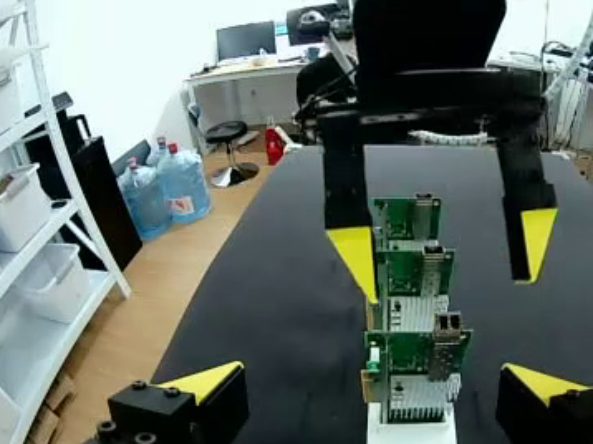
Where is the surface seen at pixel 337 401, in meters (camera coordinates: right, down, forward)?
(0.033, 0.173, 0.303)

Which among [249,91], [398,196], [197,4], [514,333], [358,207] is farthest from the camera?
[249,91]

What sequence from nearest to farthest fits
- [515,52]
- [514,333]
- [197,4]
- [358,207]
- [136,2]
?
[358,207], [514,333], [136,2], [515,52], [197,4]

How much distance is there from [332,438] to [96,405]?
1.321m

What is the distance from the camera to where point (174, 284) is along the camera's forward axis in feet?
5.424

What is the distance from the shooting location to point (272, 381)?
13.19 inches

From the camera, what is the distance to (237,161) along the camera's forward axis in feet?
9.186

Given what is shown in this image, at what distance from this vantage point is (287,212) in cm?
60.2

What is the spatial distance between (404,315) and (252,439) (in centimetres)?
18.7

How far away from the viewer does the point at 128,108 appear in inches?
84.57

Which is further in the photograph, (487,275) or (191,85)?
(191,85)

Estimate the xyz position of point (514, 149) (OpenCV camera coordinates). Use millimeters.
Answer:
(112, -40, 155)

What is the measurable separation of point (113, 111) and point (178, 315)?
144.5 cm

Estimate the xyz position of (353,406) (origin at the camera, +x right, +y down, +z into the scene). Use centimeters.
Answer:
(4.8, 17.5, 29.5)

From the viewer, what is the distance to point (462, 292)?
1.270 ft

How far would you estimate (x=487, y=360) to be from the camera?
0.301 metres

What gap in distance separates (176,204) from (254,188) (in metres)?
0.555

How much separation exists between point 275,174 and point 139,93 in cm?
204.9

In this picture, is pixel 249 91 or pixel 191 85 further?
pixel 249 91

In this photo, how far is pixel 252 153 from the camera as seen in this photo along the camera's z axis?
291.2 cm

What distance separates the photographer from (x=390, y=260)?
0.817 ft

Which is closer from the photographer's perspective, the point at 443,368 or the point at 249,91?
the point at 443,368

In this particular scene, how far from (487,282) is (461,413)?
19.0 cm
